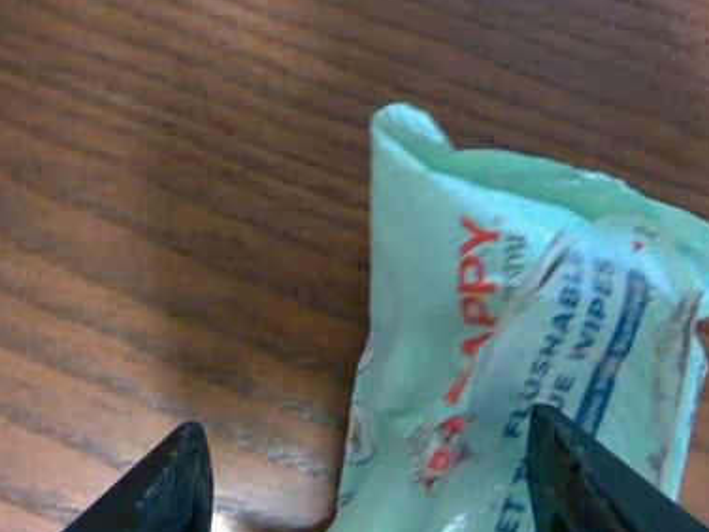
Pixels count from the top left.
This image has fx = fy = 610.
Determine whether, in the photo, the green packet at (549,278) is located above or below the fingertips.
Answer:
Above.
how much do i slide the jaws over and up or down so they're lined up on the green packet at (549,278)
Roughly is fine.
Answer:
0.03 metres right, 0.03 metres up.
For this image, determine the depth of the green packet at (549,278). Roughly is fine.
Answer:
0.09 metres.
